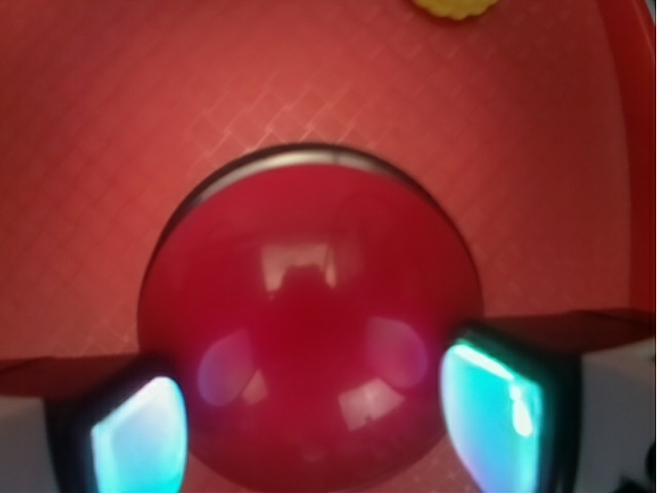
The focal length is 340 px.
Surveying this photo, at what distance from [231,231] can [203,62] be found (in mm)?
63

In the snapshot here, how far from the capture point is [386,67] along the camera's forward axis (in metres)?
0.096

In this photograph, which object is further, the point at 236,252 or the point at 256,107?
the point at 256,107

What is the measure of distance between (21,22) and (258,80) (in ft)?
0.263

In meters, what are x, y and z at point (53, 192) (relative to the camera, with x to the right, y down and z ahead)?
(-0.076, -0.017, 0.095)

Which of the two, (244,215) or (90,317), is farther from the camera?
(90,317)

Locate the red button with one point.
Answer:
[309,298]

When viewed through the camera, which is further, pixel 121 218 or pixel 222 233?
pixel 121 218

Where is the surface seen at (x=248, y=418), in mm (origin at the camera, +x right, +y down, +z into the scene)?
(-13, 34, 67)

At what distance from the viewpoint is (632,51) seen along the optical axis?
0.308 ft

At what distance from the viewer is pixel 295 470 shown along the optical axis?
6.9cm

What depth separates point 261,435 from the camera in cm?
6.8

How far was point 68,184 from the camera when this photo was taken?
95mm

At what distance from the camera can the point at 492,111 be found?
0.320ft

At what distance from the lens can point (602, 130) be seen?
99 millimetres

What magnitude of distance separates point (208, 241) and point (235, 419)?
3.6 cm

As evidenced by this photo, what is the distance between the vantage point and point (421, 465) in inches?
4.01
